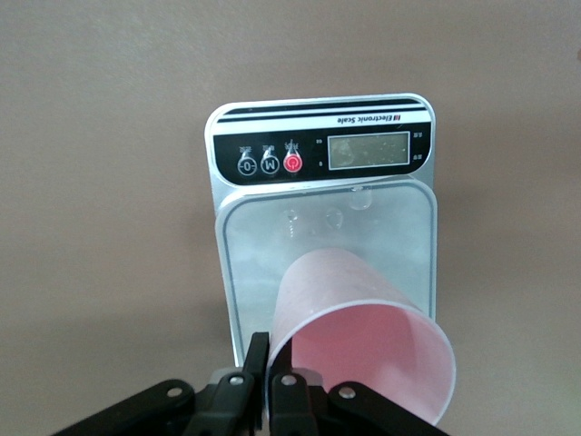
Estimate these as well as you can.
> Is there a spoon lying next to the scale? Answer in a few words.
No, there isn't.
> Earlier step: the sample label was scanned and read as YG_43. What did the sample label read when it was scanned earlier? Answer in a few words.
It read YG_43.
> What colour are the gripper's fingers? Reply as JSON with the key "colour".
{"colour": "black"}
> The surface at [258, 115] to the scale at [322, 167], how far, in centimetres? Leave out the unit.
4.9
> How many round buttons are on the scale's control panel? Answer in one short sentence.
There are three round buttons on the panel.
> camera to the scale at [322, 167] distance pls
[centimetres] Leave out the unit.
21.4
